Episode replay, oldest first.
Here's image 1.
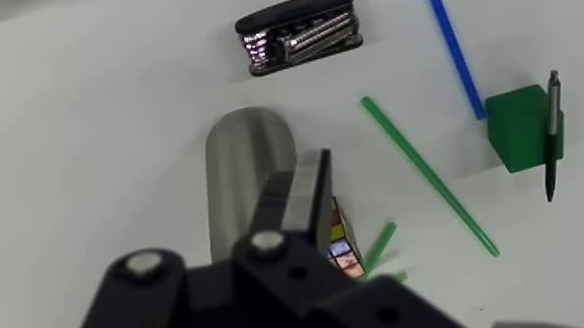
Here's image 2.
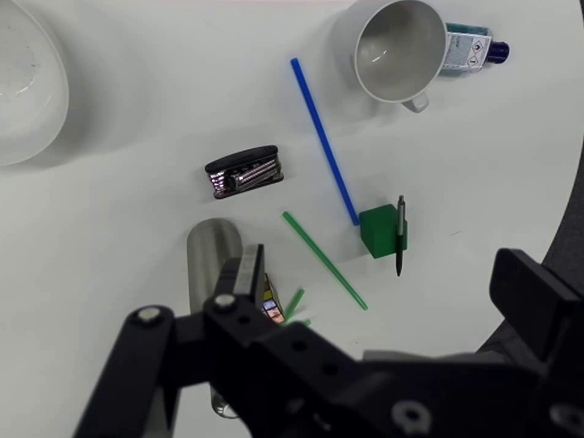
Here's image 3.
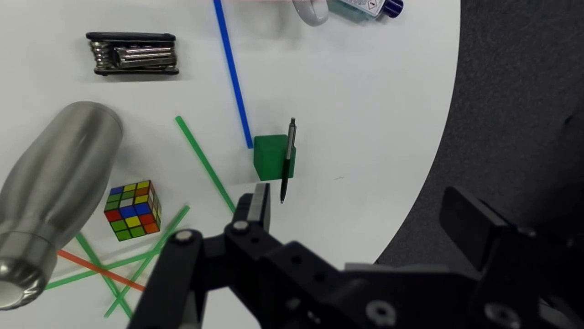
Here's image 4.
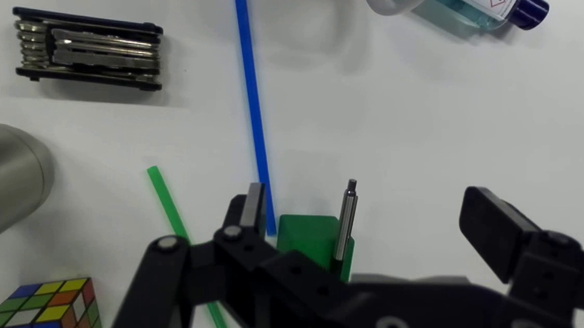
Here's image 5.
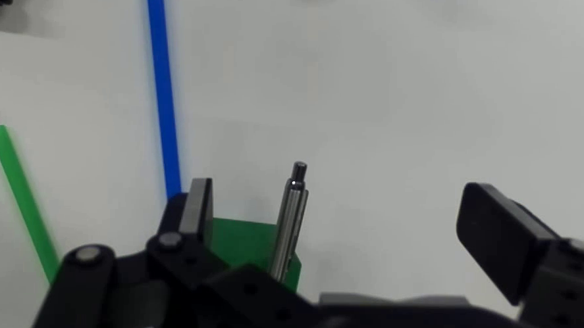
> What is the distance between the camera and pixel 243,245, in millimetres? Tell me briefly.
Pixel 243,245 sits 227 millimeters from the camera.
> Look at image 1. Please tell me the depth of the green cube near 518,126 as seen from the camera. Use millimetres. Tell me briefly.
Relative to the camera, the green cube near 518,126 sits at a depth of 545 millimeters.
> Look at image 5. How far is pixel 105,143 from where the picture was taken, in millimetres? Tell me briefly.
Seen from the camera, pixel 105,143 lies at a depth of 225 millimeters.
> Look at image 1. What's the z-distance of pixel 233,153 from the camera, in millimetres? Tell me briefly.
Pixel 233,153 appears at a camera distance of 500 millimeters.
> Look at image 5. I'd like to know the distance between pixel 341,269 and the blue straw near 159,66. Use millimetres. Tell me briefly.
The straight-line distance between pixel 341,269 and the blue straw near 159,66 is 154 millimeters.
